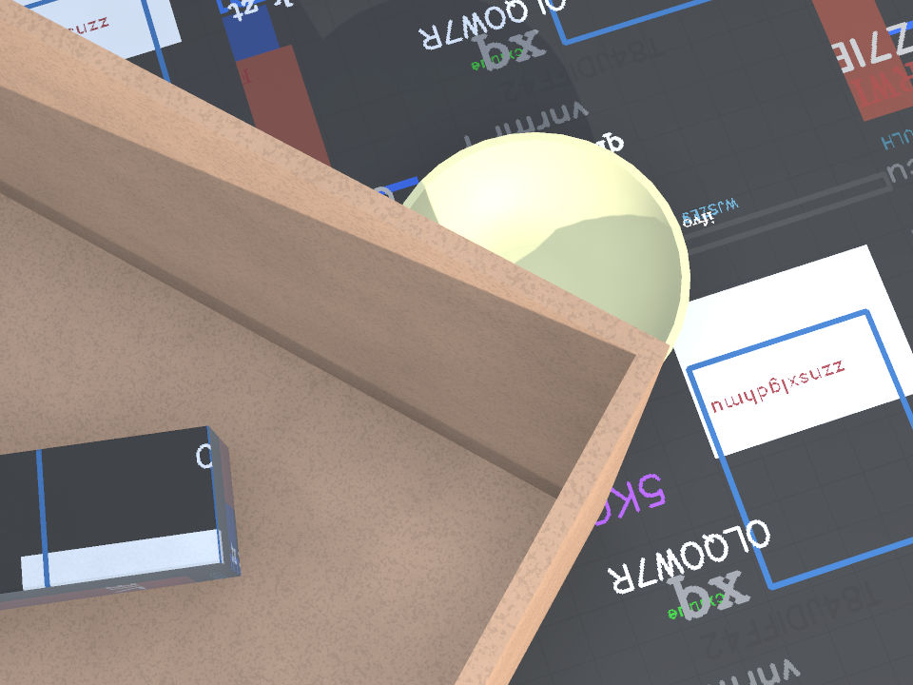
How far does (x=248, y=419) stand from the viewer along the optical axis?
21.32 inches

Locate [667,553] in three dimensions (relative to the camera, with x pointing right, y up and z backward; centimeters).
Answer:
(7.4, -7.4, -52.8)

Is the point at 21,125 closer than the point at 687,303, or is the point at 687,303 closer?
the point at 21,125

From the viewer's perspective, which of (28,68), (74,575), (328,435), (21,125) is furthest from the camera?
(328,435)

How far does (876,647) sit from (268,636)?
8.21 inches

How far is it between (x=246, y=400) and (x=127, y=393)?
4.3 cm

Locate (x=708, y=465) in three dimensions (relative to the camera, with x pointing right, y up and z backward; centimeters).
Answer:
(8.9, -4.4, -53.5)

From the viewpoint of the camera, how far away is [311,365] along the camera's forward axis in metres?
0.546

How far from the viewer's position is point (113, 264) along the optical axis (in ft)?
1.833

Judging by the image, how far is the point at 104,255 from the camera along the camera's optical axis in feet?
1.836

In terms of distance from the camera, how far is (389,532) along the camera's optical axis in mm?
529

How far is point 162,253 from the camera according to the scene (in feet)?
1.654

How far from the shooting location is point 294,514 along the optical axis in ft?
1.745

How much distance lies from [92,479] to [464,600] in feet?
0.435

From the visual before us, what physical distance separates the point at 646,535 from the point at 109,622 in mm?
189

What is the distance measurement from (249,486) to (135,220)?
0.363 feet

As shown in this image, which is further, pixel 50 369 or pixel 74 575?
pixel 50 369

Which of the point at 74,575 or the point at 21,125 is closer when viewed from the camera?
the point at 21,125

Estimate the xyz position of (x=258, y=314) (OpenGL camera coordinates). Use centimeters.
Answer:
(-6.7, 1.0, -51.2)

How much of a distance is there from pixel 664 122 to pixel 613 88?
23mm

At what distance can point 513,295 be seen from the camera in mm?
328

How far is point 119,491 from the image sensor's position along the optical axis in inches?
19.51

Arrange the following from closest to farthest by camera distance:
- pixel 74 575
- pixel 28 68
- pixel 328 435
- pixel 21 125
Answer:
1. pixel 28 68
2. pixel 21 125
3. pixel 74 575
4. pixel 328 435
